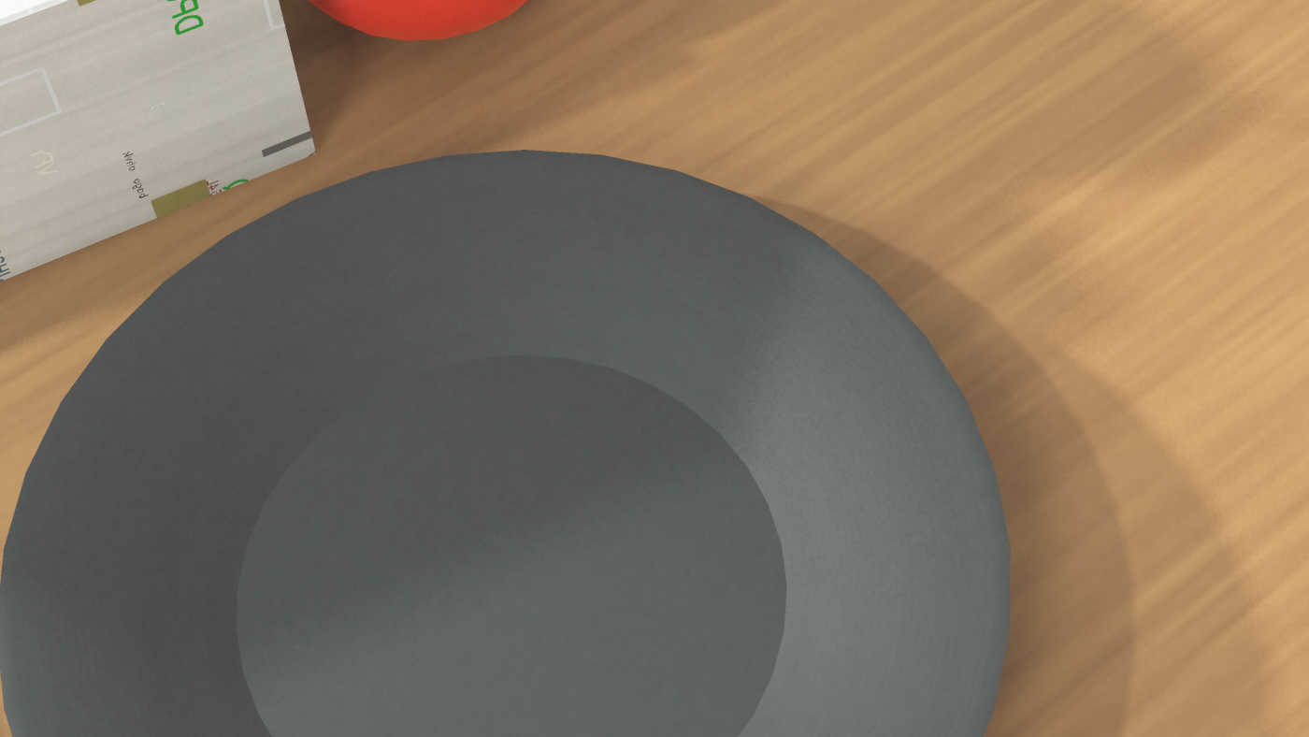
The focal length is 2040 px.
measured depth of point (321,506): 37.7 cm
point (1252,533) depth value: 37.7 cm
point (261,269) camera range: 39.0 cm
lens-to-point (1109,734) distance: 35.6 cm
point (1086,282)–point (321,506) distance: 15.6 cm
